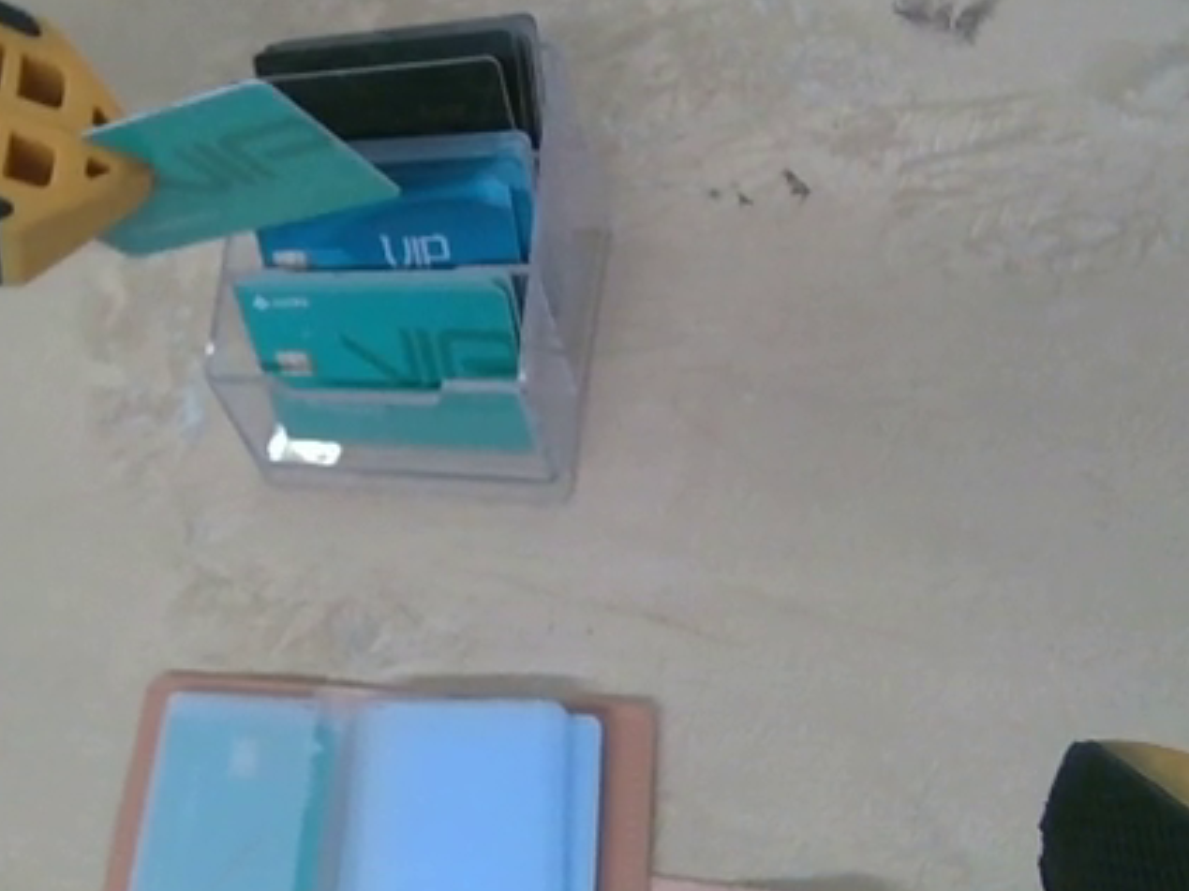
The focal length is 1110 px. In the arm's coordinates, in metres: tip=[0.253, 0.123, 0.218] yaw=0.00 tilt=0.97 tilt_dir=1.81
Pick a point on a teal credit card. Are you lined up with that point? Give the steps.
Teal credit card: pixel (324, 330)
Where the gripper would land if it went straight down: (782, 885)
Offset right in the image ~ -0.111 m
Offset up in the image ~ 0.151 m
Image right, in the arm's axes = (cos(yaw), sin(yaw)) = (cos(0.00), sin(0.00)) = (1.000, 0.000)
Image up, in the arm's axes = (-sin(yaw), cos(yaw)) = (0.000, 1.000)
Move = offset right * image right + offset up * image up = -0.111 * (1.000, 0.000) + 0.151 * (0.000, 1.000) = (-0.111, 0.151) m
Target = tip + move = (0.253, 0.123) + (-0.111, 0.151) = (0.142, 0.274) m
Length of the move = sqrt((-0.111)**2 + 0.151**2) = 0.187 m
Lined up (within 0.02 m)? 0.187 >= 0.02, so no
